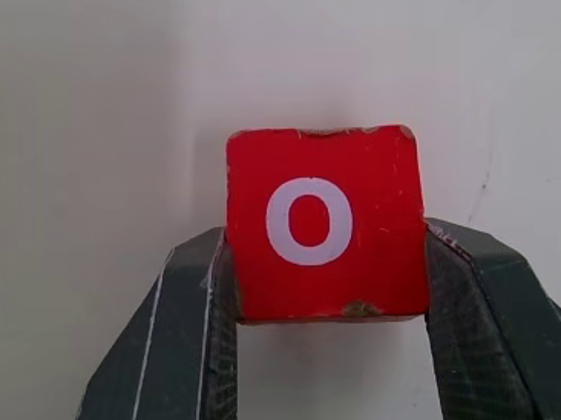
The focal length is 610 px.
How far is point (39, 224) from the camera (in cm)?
10.5
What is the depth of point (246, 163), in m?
0.098
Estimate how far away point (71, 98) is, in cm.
11.1
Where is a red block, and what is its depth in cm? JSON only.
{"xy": [324, 224], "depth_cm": 9.6}
